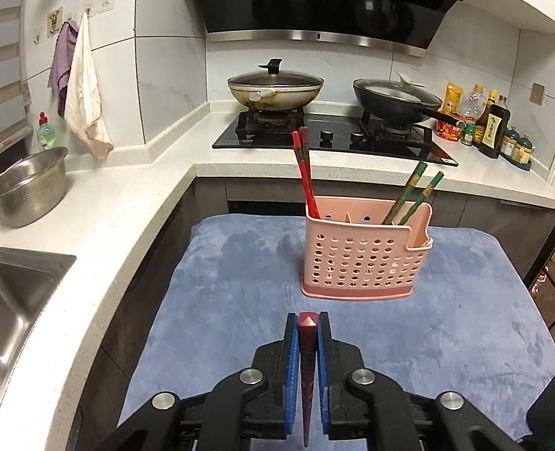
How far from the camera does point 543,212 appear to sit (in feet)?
2.340

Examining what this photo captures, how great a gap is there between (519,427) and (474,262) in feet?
1.174

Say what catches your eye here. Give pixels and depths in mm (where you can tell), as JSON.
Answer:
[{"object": "pink perforated basket", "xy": [364, 256], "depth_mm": 378}, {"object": "red chopstick", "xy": [307, 363], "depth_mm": 111}, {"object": "steel colander", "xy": [29, 189]}, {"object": "blue cloth", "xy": [223, 316], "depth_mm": 409}]

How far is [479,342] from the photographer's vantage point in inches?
13.43

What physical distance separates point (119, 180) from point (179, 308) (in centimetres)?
43.3

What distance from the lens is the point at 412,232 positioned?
0.420 metres

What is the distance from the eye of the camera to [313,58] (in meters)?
1.053

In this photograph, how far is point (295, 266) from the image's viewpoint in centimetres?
49.4

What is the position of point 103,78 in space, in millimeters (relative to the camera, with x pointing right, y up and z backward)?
(-478, 399, -594)

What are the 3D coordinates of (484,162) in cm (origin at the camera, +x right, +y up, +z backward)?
(76.8, 25.7, -85.5)

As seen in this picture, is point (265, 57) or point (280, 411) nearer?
point (280, 411)

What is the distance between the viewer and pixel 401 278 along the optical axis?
16.04 inches

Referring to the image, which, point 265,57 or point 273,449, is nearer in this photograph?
point 273,449

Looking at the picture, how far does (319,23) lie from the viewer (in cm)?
89.1

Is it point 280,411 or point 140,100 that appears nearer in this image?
point 280,411

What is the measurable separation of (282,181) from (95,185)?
1.685 ft

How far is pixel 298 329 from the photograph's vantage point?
0.357 ft

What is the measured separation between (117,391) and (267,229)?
42.2 cm
